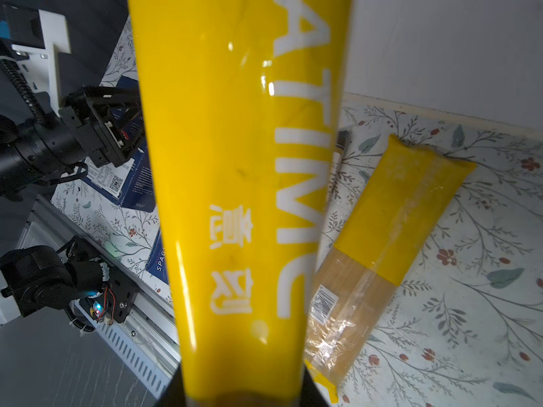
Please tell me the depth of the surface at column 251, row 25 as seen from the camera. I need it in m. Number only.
0.05
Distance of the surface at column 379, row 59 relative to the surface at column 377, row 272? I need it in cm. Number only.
23
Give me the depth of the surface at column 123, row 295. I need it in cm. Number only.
39
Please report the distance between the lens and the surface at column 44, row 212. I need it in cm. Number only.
50
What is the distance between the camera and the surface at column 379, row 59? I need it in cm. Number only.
28
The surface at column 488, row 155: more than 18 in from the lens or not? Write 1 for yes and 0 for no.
0
